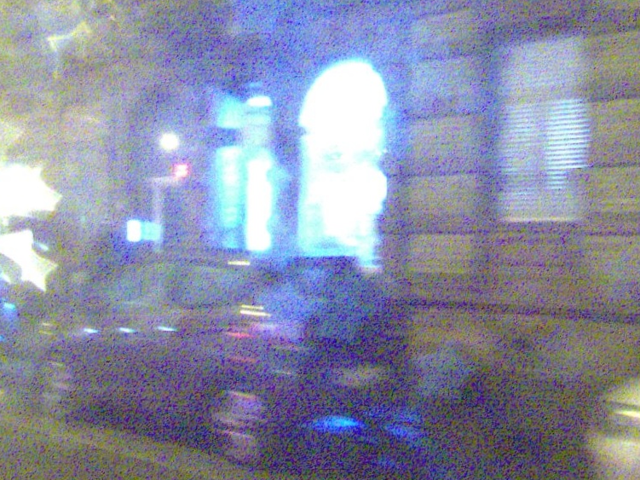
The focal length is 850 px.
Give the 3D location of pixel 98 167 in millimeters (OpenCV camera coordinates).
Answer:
(-3871, -1234, 14910)

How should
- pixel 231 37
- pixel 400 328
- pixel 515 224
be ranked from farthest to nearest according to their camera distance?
pixel 231 37 → pixel 515 224 → pixel 400 328

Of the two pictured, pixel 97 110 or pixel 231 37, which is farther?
pixel 97 110

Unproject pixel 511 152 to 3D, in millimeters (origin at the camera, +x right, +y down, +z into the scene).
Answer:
(2234, -995, 9839)

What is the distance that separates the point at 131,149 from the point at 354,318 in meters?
9.16

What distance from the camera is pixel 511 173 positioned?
9845 mm

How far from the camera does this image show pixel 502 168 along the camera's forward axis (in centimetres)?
992

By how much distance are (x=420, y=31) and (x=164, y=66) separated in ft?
13.8

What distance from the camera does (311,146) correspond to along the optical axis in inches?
476

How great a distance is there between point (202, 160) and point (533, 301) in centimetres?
581

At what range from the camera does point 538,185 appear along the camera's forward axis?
9639 millimetres

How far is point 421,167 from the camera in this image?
10.3 metres

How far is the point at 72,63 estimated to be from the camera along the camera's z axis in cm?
1513

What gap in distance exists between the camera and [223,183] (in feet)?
43.4

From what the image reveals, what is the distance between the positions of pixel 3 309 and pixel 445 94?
601 cm

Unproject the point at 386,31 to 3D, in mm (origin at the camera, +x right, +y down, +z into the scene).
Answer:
(833, -2547, 10600)

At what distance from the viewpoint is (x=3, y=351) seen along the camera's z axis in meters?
10.6

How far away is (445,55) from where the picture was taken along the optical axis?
1012 centimetres

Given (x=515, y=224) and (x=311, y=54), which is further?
(x=311, y=54)

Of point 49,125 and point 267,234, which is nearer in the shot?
point 267,234

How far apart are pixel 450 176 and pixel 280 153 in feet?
8.90

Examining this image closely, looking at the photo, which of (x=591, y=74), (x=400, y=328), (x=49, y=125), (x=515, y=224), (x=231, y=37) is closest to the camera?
(x=400, y=328)

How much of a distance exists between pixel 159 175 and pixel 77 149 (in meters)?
1.72
